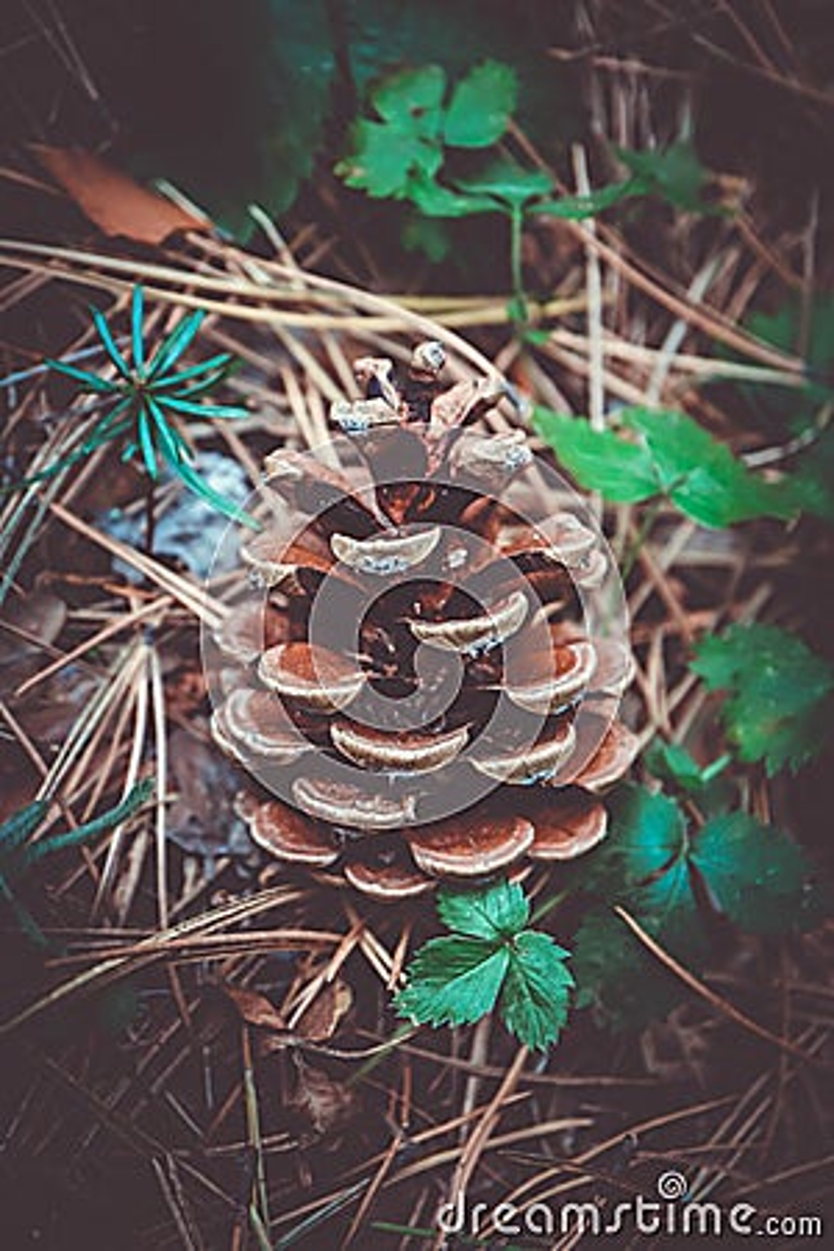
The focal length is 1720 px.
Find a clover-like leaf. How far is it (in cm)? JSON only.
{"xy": [665, 465], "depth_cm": 25.7}
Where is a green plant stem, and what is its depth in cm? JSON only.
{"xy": [518, 262], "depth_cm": 27.0}
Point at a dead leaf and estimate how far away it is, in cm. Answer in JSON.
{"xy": [115, 198], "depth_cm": 25.9}
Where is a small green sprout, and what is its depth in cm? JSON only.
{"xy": [154, 401], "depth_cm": 24.0}
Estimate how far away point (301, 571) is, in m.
0.225
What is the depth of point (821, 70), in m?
0.290
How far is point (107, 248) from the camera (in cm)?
26.1
